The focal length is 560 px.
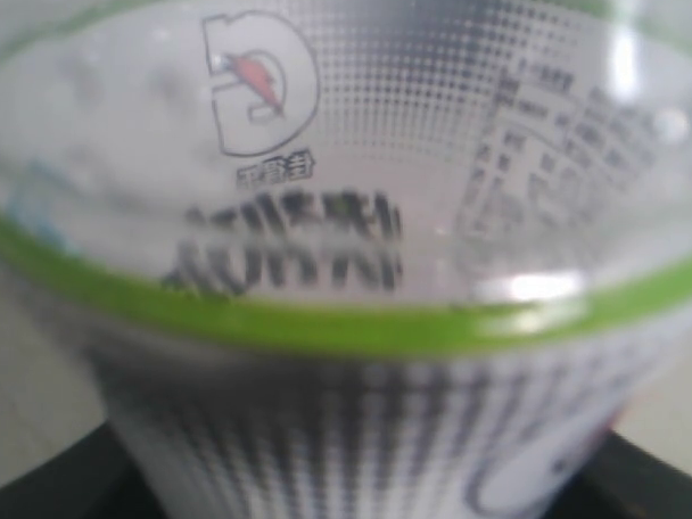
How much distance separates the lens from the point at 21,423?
182 millimetres

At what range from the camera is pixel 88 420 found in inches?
7.44

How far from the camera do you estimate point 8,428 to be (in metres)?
0.18

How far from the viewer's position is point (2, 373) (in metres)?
0.19

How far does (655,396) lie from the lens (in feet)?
0.91

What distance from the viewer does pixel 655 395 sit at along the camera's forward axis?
0.28 m
